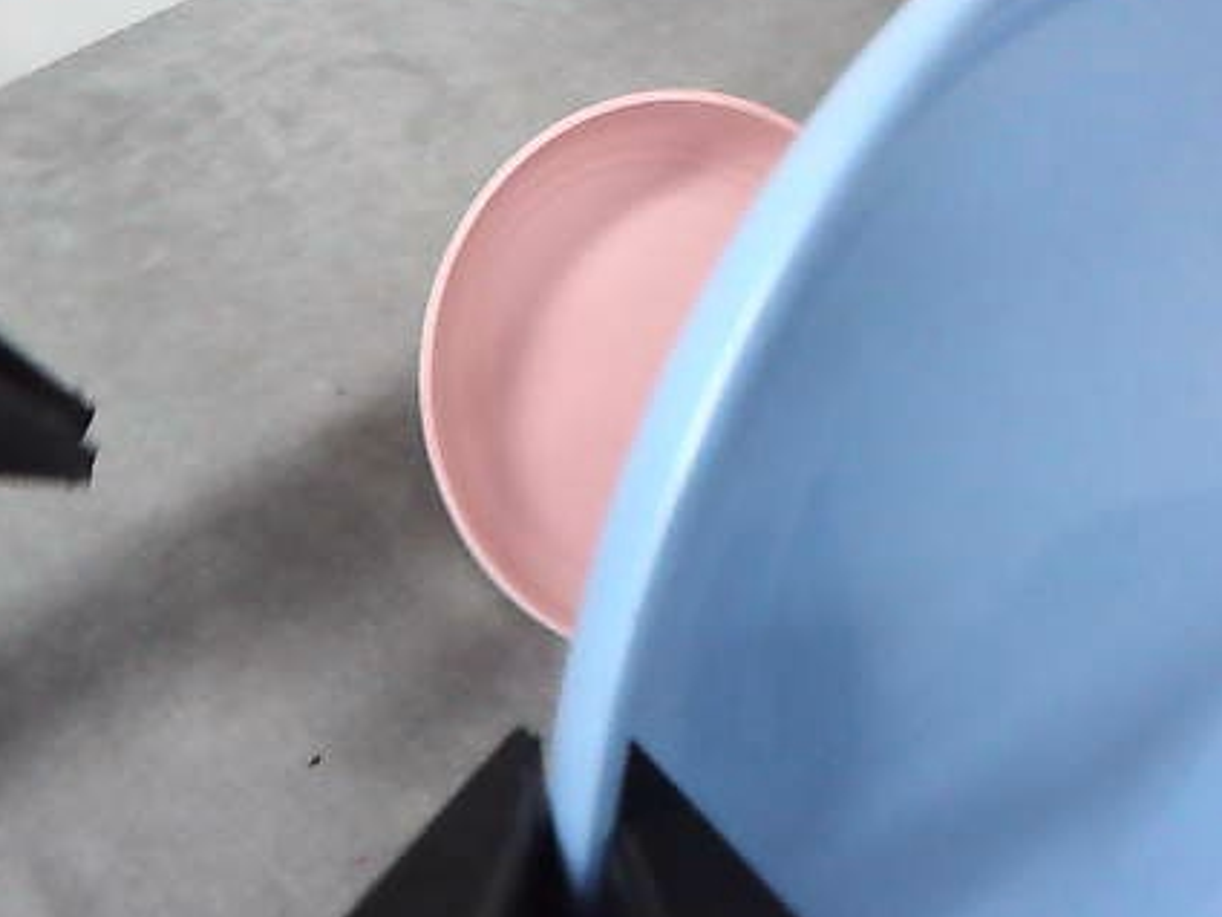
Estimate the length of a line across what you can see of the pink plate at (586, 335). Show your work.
Real span ≈ 17.2 cm
Opposite edges: (463, 541), (666, 91)
Span in pixels = √((666 - 463)² + (541 - 91)²) = 494 px
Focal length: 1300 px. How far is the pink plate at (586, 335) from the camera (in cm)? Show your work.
Distance from the camera = focal length × real span / span in pixels = 1300 × 17.2 / 494 = 45.3 cm
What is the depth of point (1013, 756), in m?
0.17
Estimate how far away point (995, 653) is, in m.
0.16
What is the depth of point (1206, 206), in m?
0.15
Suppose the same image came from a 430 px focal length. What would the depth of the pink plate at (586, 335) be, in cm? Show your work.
Distance from the camera = focal length × real span / span in pixels = 430 × 17.2 / 494 = 15.0 cm
